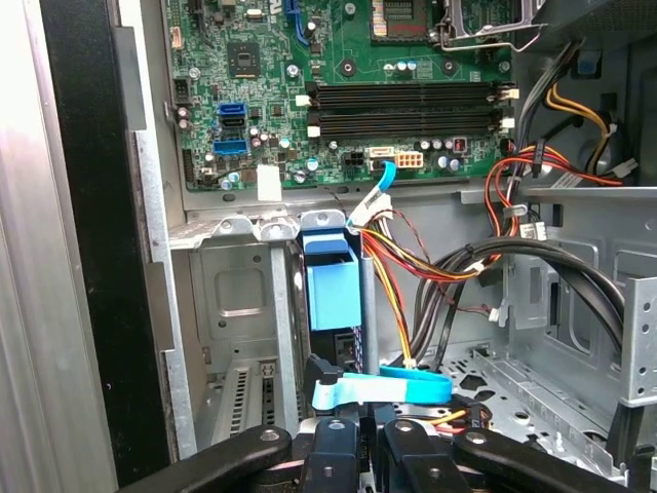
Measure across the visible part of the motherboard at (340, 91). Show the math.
Physical size ~ 24.1 cm
Edges: (173, 95), (511, 87)
Size in the image = sqrt((511 - 173)**2 + (95 - 87)**2) = 338 px
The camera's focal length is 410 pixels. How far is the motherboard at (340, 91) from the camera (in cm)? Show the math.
Distance = focal length * physical size / size in the image = 410 * 24.1 / 338 = 29.2 cm
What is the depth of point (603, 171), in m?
0.332
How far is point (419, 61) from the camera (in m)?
0.297
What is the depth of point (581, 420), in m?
0.244
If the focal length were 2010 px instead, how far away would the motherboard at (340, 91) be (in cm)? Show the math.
Distance = focal length * physical size / size in the image = 2010 * 24.1 / 338 = 143.3 cm
